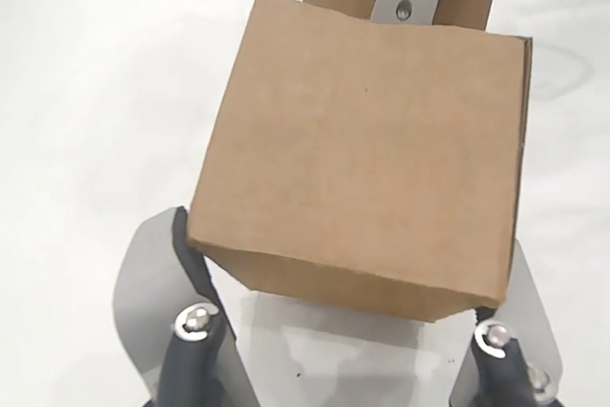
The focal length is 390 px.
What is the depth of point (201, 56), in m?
0.258
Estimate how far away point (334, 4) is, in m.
0.179
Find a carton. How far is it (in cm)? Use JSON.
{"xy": [360, 169], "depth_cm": 9.9}
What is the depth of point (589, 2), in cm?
30.0
